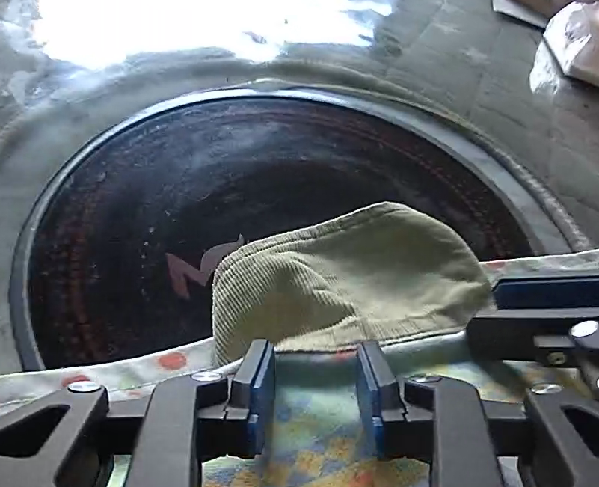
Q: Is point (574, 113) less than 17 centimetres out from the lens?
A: no
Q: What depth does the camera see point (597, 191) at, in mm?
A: The depth is 296 millimetres.
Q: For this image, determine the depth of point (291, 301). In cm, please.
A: Point (291, 301) sits about 19.5 centimetres away.
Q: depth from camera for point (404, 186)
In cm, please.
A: It's 27.3 centimetres away.
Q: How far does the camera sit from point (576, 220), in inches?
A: Around 10.8 inches.
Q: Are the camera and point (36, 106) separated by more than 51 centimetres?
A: no
